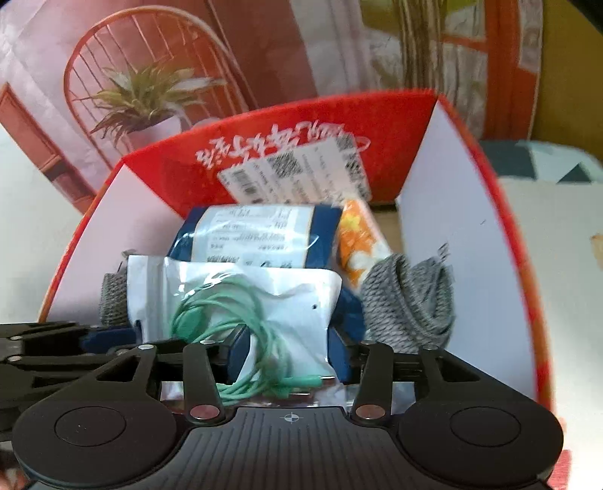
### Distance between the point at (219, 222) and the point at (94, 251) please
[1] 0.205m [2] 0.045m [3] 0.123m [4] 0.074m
3

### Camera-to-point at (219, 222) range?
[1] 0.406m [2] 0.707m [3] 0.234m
3

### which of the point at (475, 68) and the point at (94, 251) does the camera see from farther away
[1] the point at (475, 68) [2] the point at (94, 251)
1

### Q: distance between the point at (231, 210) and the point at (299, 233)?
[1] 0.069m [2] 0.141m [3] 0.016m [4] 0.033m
1

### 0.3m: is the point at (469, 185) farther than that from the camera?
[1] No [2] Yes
1

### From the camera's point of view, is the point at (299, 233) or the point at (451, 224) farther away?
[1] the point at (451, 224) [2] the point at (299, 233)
2

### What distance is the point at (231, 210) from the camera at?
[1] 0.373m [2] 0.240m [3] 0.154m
2

